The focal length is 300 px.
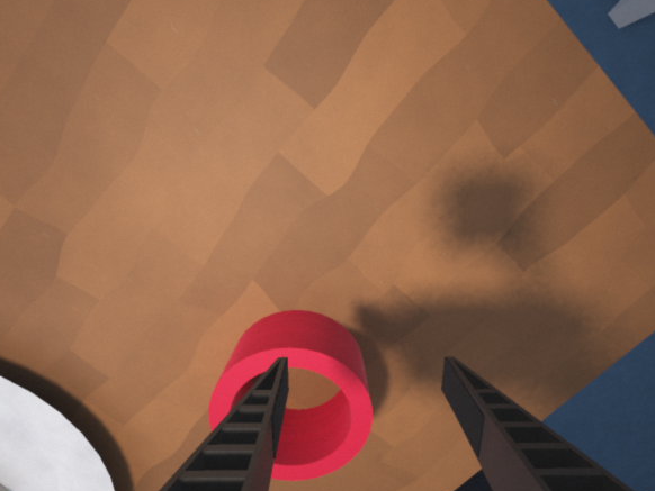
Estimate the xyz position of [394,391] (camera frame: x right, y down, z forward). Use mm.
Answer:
(54, 118, 238)

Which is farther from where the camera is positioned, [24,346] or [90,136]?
[24,346]

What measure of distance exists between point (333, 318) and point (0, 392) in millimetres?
247

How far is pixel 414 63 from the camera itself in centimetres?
18.0

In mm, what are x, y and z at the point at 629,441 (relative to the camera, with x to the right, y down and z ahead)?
(1481, 960, 1424)

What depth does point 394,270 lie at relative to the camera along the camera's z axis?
212 millimetres

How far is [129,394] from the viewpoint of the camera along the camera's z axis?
0.238 m

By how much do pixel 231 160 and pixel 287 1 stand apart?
9.3 cm

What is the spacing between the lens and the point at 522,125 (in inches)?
7.40

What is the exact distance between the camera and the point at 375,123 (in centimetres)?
18.8

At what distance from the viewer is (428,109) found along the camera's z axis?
18.6 cm

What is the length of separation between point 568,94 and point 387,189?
0.400ft

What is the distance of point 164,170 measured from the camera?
0.195 meters

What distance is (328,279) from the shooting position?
214 millimetres

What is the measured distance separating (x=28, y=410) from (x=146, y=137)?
0.222 metres

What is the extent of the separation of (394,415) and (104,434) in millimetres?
239

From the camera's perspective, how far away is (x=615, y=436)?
1.416 meters

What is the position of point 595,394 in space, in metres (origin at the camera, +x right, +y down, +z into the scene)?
(1.244, 0.694, 1.354)

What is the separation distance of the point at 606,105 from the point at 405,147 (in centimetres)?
12.5
